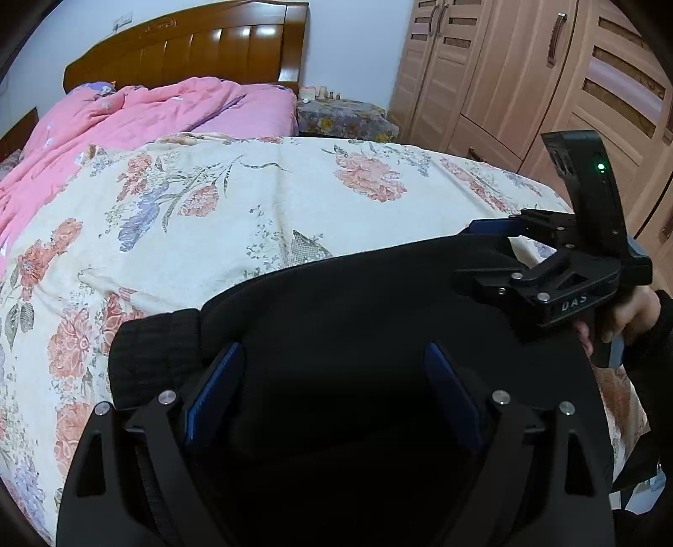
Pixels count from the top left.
[request] What depth does the camera see the covered bedside stand at 341,118 at? [cm] Leave out the unit.
[reply] 114.1
[request] Point 279,212 vs point 390,276: is the first one nearer the camera? Reply YES or NO.
[reply] NO
[request] depth of the cream floral sheet at 261,198
[cm] Leave out the unit.
[reply] 24.9
[request] Estimate the distance between the camera and point 429,74. [cm] Leave out the unit.
[reply] 91.1
[request] What's the distance to point 231,124 from the camera position? [cm] Leave out the unit.
[reply] 65.3
[request] Is point 286,370 farther from the camera than point 312,293? Reply YES or NO.
[reply] NO
[request] I want to know how far point 519,234 is from the camera. [cm] Leave out the unit.
[reply] 19.8
